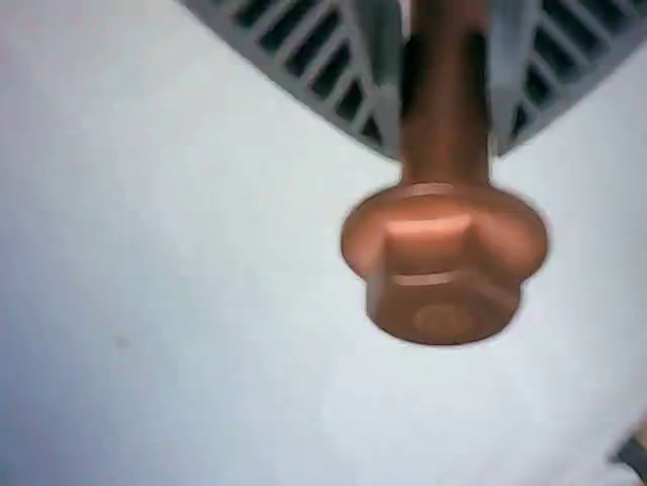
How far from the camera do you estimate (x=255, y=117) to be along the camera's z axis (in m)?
0.272

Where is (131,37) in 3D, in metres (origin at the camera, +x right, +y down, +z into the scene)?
(-0.108, -0.119, 0.277)

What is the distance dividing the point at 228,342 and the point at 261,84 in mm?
160

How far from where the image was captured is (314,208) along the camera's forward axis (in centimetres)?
27.3

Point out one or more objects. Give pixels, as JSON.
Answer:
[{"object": "copper hex-headed bolt", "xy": [445, 262]}]

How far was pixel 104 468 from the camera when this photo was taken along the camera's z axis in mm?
318

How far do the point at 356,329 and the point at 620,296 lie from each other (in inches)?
5.76

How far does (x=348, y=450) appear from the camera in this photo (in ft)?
0.950

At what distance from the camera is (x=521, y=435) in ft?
0.895

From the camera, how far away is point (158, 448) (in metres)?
0.310

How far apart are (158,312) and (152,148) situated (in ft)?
0.340

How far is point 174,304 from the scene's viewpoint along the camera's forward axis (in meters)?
0.294

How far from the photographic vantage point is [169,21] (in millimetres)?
273

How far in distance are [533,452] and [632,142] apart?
184 millimetres

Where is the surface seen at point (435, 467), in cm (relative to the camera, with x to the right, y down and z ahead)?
(7.5, 14.1, 28.3)
